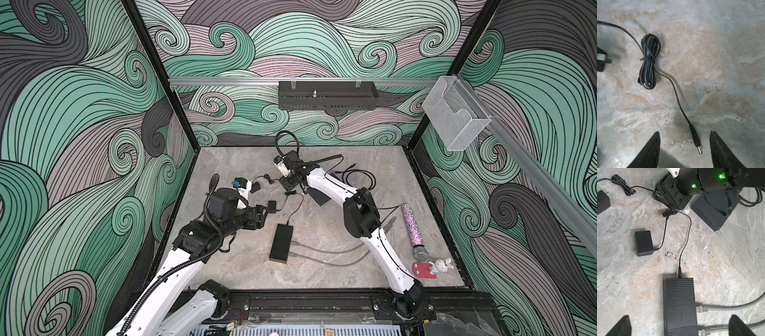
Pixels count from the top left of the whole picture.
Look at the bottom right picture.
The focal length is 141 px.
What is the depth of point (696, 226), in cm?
40.9
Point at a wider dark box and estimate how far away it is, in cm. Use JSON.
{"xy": [714, 209], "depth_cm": 41.9}
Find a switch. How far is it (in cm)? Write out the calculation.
Pixel: (680, 318)
Opposite edges: (663, 320), (696, 319)
Apparent size = sqrt((696 - 663)^2 + (320 - 319)^2) = 33 px
True size ≈ 6.9 cm
Depth = focal length * true size / apparent size = 141 * 6.9 / 33 = 29.5 cm
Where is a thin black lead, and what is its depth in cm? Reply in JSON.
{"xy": [679, 271], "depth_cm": 32.9}
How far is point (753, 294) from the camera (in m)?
0.391
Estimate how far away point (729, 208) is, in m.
0.440
